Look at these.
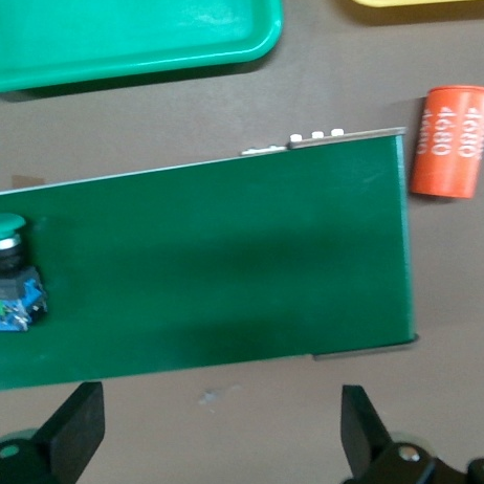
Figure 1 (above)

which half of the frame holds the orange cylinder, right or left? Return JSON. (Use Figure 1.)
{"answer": "right"}

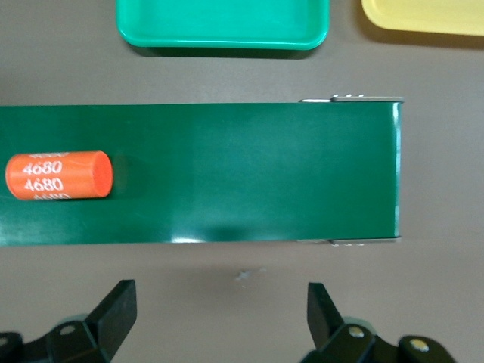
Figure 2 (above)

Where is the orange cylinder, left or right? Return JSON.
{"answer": "left"}

